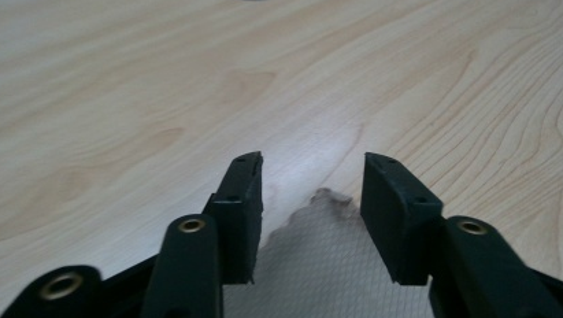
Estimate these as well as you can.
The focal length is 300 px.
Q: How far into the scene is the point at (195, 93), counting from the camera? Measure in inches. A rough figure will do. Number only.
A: 7
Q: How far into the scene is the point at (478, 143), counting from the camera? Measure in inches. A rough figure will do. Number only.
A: 7
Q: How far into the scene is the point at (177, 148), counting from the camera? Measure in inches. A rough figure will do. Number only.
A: 6
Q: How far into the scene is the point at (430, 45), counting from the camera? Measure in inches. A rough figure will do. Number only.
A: 8
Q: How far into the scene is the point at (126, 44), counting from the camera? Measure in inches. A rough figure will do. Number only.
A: 8
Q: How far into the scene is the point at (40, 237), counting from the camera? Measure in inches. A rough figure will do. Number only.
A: 5
